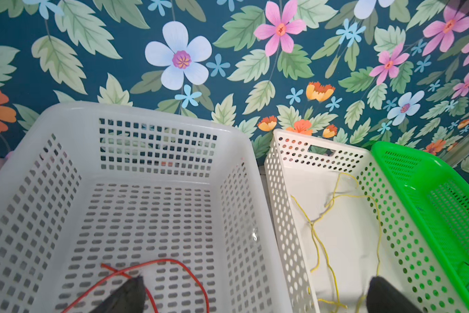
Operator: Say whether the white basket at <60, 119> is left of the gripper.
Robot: yes
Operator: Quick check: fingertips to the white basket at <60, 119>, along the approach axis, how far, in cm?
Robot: 20.8 cm
